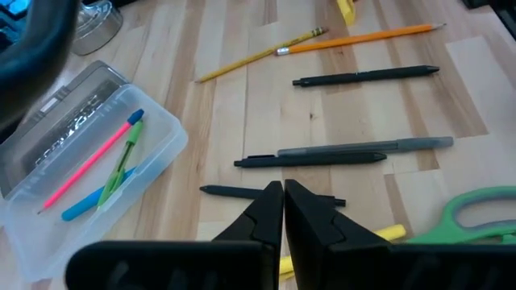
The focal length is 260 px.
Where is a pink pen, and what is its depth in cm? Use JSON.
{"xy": [137, 115], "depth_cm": 35.0}
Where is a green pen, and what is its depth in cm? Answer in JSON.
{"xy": [114, 182], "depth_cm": 28.9}
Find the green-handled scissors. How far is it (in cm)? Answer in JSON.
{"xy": [450, 233], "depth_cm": 18.5}
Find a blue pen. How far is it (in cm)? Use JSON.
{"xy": [89, 202], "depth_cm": 29.9}
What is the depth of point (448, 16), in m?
0.285
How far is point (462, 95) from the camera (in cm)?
23.8
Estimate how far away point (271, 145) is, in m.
0.277
